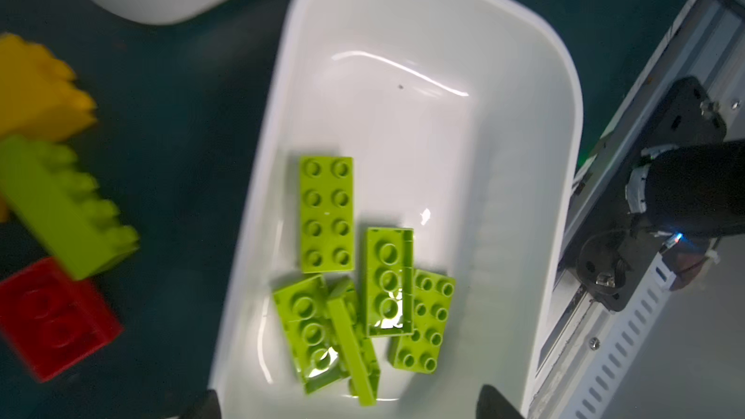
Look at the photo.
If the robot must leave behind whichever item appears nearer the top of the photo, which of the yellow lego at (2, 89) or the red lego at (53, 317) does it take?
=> the red lego
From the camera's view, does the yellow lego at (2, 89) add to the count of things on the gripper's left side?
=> yes
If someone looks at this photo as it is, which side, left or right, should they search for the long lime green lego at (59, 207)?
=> left
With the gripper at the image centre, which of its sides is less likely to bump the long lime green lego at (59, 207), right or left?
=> right
